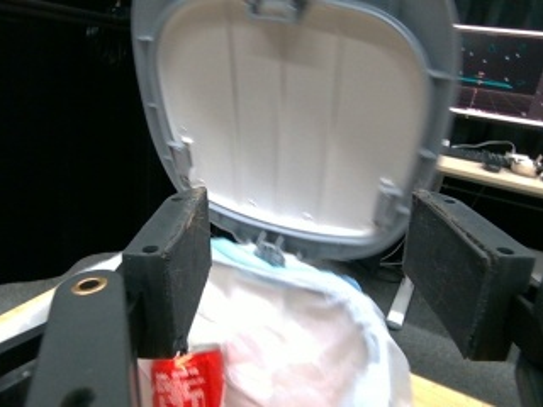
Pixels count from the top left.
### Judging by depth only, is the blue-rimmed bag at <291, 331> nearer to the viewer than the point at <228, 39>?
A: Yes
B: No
B

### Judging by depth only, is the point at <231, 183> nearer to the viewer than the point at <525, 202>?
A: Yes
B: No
A

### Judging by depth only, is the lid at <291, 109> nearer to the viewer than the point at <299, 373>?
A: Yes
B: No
A

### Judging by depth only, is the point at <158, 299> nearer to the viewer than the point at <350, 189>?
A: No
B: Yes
B

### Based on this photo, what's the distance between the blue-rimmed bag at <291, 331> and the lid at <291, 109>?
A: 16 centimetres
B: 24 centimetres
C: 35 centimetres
A

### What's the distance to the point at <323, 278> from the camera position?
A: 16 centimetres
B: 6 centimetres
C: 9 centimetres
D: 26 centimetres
D

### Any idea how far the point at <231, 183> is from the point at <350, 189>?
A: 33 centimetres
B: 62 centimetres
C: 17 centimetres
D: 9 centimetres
D

